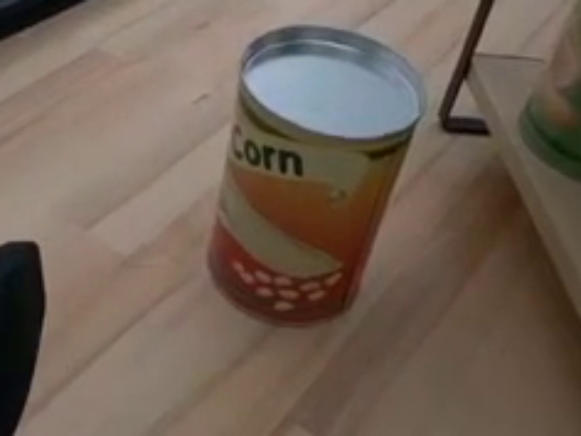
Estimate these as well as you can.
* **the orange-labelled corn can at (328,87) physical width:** 0.059 metres
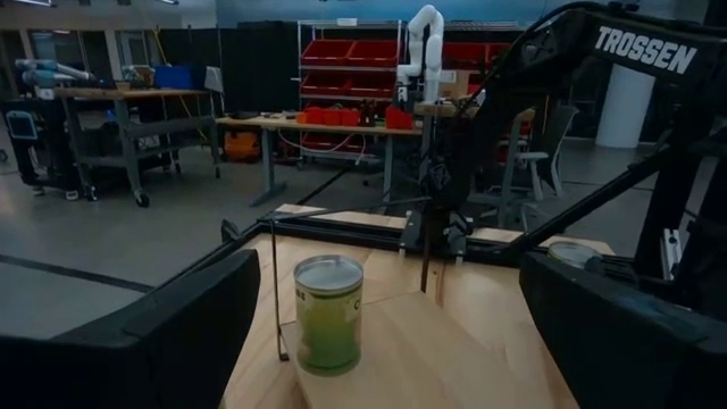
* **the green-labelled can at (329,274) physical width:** 0.059 metres
